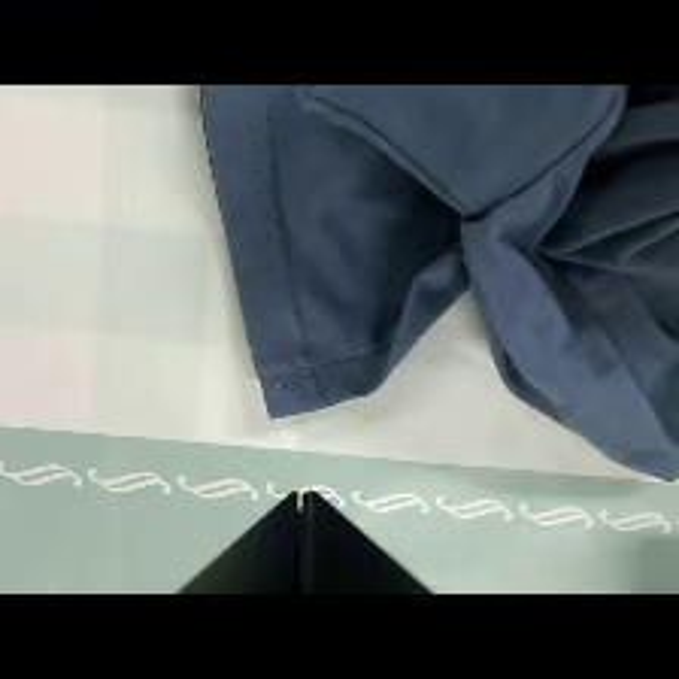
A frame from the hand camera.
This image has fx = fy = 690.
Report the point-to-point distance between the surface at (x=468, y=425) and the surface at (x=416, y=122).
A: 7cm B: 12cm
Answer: B
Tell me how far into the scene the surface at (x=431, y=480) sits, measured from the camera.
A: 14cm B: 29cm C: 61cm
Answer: B
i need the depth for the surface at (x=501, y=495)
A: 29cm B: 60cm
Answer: A
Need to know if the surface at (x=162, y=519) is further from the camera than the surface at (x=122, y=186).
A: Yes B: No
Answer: A
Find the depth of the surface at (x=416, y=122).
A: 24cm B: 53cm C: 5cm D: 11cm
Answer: A
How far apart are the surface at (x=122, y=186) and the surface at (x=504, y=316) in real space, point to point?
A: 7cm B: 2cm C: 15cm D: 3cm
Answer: C
